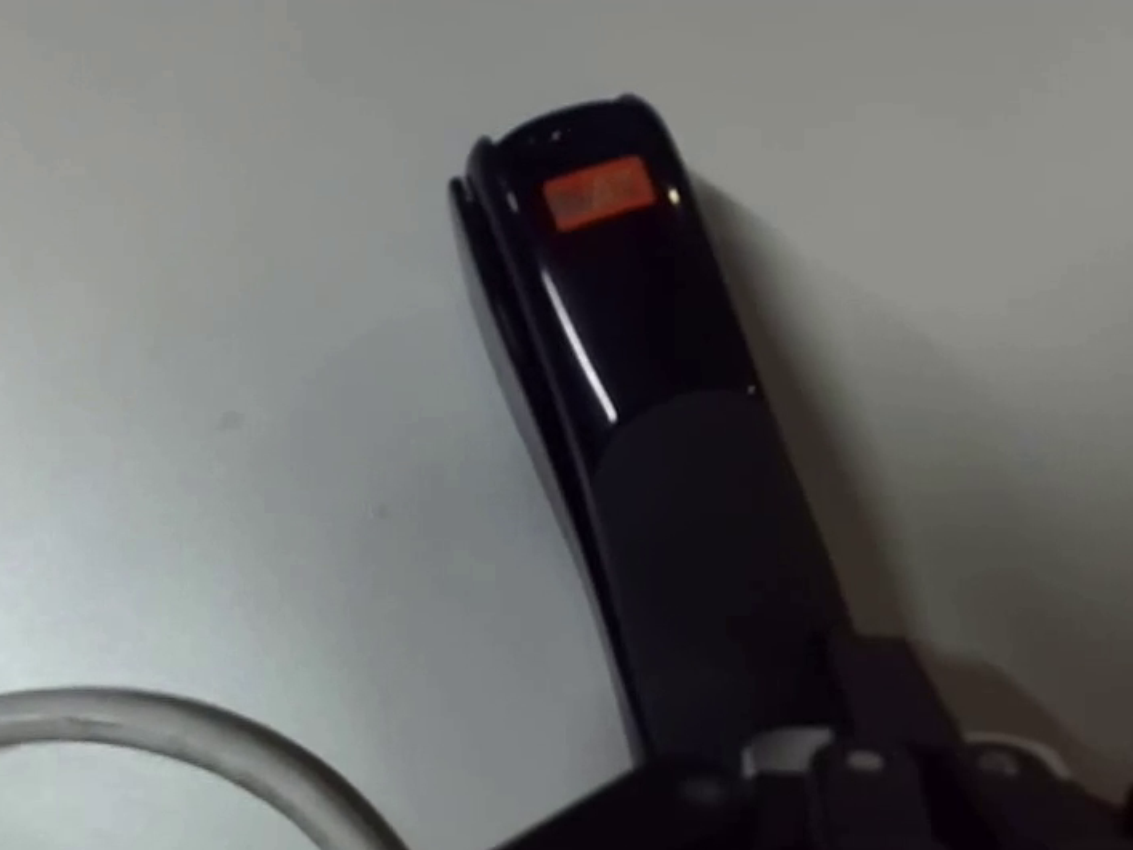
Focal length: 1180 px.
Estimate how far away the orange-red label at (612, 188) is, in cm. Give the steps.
Physical size: about 1.7 cm
Endpoints: (548, 208), (650, 177)
Size in pixels = sqrt((650 - 548)^2 + (208 - 177)^2) = 107 px
Depth = focal length * physical size / size in pixels = 1180 * 1.7 / 107 = 18.7 cm
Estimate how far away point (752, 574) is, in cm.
16.7
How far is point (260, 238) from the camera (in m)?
0.204
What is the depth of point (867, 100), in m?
0.219
